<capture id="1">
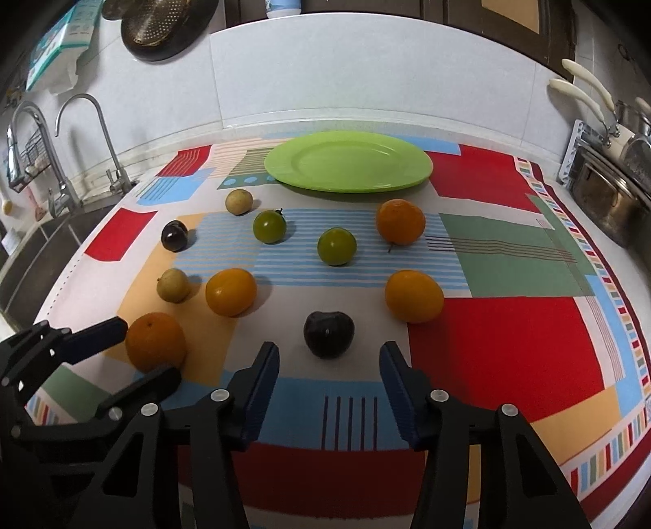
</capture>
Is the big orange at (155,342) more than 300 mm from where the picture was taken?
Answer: Nope
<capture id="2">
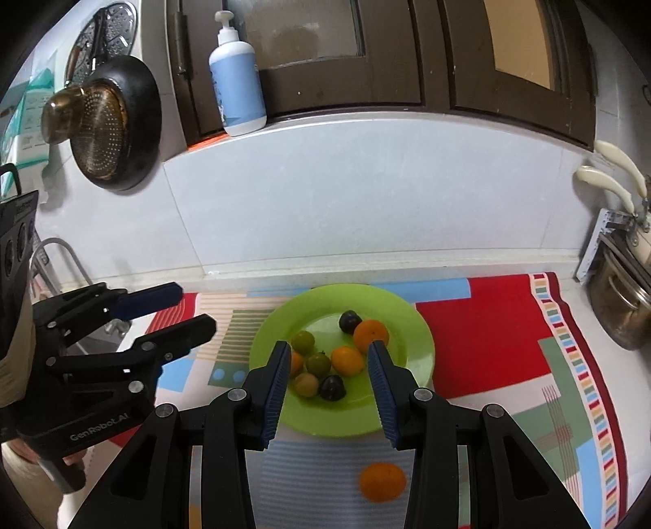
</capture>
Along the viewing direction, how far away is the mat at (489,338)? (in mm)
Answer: 279 mm
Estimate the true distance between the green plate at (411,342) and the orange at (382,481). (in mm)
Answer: 167 mm
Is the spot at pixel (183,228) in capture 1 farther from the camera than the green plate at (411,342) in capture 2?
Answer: Nope
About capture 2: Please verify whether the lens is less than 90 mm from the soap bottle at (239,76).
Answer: Nope
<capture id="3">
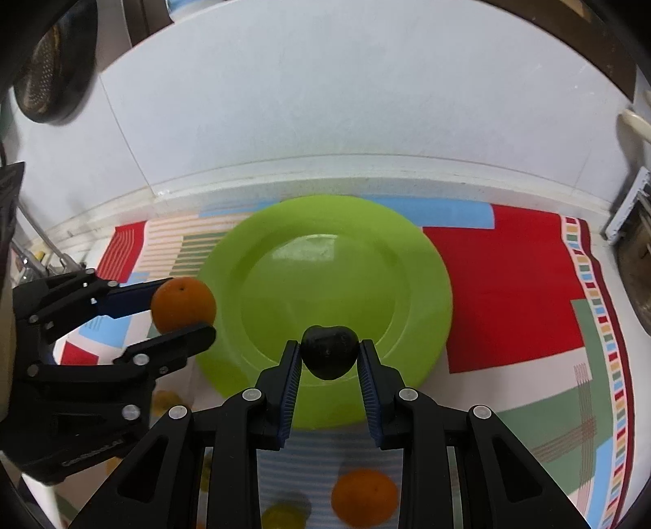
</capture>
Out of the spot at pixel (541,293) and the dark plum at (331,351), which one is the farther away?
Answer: The spot at pixel (541,293)
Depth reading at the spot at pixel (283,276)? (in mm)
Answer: 222 mm
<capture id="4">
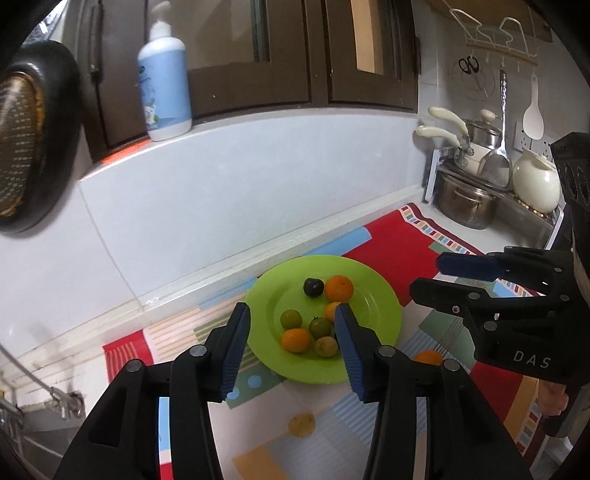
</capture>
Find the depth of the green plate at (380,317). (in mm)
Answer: 286 mm
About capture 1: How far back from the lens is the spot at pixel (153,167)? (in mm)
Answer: 414 mm
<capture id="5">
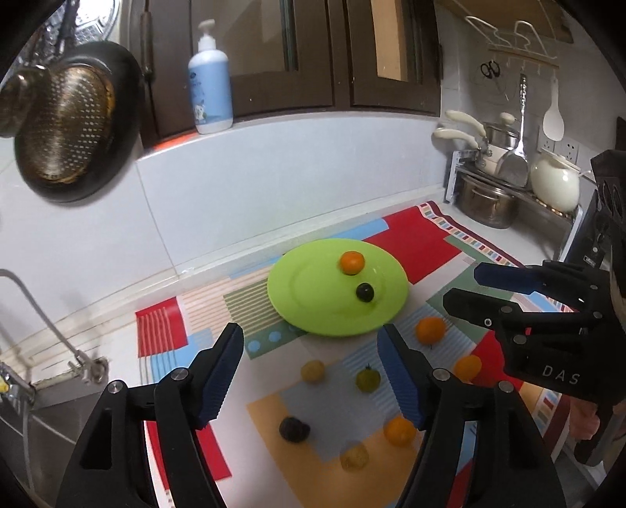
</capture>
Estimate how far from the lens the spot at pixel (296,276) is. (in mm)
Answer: 399 mm
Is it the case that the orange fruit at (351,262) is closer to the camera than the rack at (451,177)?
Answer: Yep
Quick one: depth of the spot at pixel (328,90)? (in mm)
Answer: 381 mm
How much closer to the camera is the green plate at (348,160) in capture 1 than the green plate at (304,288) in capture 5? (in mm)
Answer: 65 mm
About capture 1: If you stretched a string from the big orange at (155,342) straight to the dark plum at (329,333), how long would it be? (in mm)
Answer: 100 mm
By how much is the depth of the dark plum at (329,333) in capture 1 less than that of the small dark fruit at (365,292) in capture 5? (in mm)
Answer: 210 mm
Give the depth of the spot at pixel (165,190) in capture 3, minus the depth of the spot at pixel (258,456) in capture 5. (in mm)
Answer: 78 mm
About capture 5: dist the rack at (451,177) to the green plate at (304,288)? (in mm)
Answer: 534 mm
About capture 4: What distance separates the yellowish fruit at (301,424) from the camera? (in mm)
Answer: 176 mm
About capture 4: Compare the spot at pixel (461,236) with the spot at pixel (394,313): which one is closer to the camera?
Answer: The spot at pixel (394,313)
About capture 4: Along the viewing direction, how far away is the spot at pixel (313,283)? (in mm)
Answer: 325 mm
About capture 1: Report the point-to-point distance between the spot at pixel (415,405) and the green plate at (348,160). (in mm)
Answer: 318 mm
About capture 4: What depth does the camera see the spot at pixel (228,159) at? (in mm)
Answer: 259 mm
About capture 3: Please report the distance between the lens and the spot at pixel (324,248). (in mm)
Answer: 235 mm
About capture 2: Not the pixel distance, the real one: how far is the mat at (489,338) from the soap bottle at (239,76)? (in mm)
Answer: 457 mm
